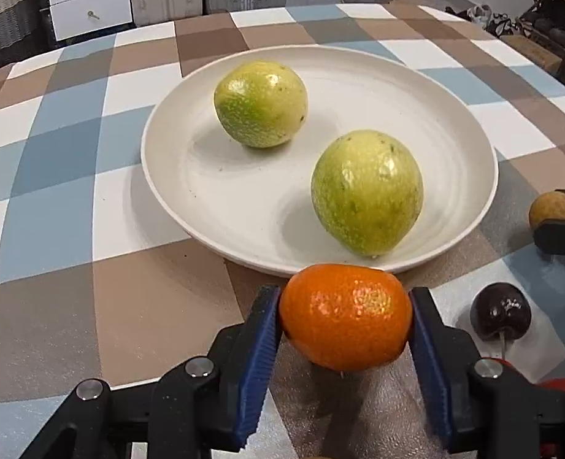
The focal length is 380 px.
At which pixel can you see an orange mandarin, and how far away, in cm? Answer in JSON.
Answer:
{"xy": [346, 326], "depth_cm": 10.2}

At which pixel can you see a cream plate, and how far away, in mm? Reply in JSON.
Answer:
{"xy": [207, 186], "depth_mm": 251}

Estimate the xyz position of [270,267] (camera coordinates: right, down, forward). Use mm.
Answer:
(-6, 18, 177)

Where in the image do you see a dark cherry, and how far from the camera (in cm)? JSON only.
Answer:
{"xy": [500, 310], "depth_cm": 16.8}

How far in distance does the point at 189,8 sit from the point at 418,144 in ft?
5.666

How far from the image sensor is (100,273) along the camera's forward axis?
212mm

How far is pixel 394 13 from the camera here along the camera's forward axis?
50.7 centimetres

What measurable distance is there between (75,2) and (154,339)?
6.340 ft

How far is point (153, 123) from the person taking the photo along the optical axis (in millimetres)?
250

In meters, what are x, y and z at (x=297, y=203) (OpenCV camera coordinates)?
(0.009, -0.016, 0.236)

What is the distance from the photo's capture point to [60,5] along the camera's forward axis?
1.388 m

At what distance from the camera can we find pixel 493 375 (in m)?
0.068

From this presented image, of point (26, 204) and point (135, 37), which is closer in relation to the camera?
point (26, 204)

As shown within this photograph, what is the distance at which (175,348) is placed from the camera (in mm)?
185

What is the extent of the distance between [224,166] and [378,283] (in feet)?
0.593

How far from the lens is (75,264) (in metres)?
0.215

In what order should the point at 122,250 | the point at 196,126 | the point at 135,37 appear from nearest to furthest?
the point at 122,250
the point at 196,126
the point at 135,37

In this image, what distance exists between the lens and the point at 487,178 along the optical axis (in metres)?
0.224

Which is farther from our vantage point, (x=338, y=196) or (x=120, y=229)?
(x=120, y=229)

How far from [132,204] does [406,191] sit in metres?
0.180
